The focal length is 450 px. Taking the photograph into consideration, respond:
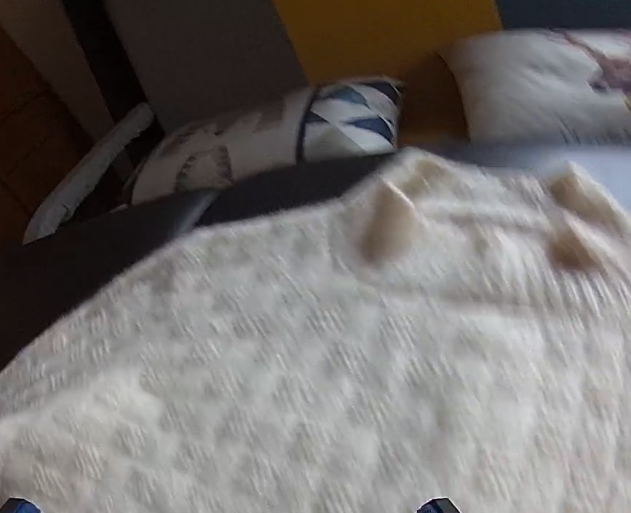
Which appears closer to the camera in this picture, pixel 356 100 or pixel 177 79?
pixel 356 100

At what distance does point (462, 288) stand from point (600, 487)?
0.338 feet

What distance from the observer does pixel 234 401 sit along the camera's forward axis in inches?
7.23

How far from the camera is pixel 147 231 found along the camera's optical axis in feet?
1.282

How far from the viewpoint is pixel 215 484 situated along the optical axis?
0.508ft

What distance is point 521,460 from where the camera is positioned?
13.2 cm

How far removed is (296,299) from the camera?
219 mm

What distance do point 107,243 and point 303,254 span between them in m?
0.259

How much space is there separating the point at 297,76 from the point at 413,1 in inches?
11.66

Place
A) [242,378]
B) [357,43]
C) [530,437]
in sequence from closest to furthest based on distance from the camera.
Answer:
[530,437] < [242,378] < [357,43]

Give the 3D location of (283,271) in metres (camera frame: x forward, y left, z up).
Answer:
(0.236, 0.016, -0.008)

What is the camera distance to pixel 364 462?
0.149m

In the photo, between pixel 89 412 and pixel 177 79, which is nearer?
pixel 89 412

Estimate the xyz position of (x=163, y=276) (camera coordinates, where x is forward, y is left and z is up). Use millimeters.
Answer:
(259, 89, -10)

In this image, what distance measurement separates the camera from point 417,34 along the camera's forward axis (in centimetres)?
76.7

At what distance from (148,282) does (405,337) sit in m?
0.158

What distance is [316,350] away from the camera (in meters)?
0.193

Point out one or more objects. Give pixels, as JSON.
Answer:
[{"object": "cream cable-knit sweater", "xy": [337, 412]}]
